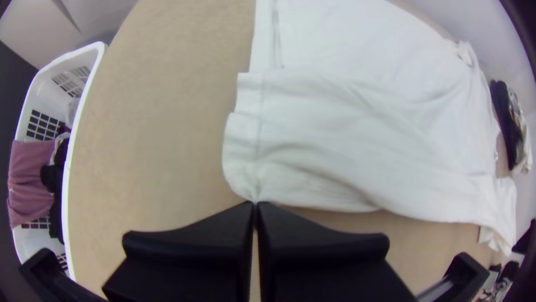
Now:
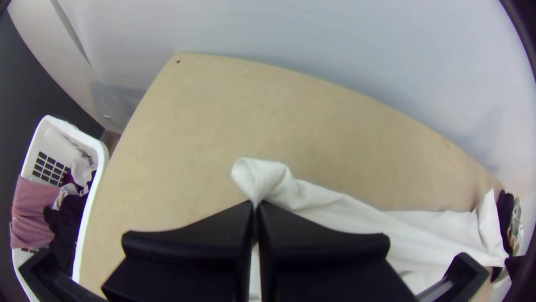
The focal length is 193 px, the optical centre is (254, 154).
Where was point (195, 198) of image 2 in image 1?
[198, 27]
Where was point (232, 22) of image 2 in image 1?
out of view
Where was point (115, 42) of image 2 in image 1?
out of view
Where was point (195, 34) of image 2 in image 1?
out of view
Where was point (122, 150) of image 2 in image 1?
[123, 30]
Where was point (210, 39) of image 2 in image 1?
out of view
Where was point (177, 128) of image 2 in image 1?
[174, 0]
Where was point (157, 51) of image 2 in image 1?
out of view
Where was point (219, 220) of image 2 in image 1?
on the gripper
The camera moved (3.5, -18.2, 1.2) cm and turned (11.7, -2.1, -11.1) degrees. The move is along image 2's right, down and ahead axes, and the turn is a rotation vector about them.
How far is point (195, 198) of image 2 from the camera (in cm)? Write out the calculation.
Match in image 1: (198, 27)
Lens distortion: too large to triangulate
Depth ≈ 22.1 cm
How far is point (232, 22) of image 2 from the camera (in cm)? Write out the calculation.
Match in image 1: out of view, so can't triangulate
Depth ≈ 25.0 cm
